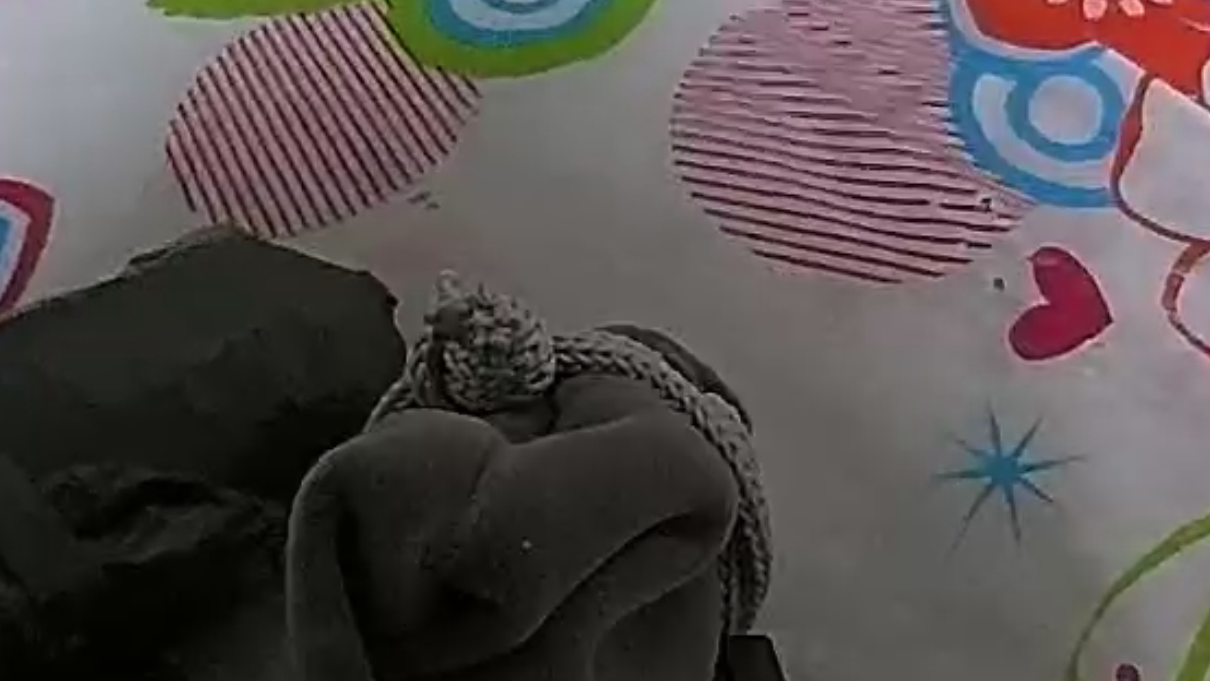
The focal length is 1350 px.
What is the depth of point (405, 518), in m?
0.090
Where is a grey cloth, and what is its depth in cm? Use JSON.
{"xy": [516, 581], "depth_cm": 8.8}
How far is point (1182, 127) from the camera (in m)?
0.186
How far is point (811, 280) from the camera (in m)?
0.180
